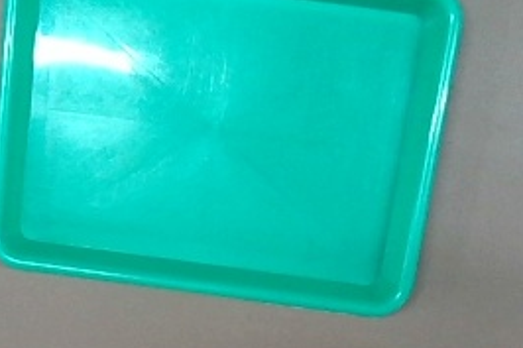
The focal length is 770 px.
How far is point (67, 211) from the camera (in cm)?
61.7
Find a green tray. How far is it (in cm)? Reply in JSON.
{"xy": [223, 122], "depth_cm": 59.8}
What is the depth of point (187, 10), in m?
0.582
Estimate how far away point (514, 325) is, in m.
0.624
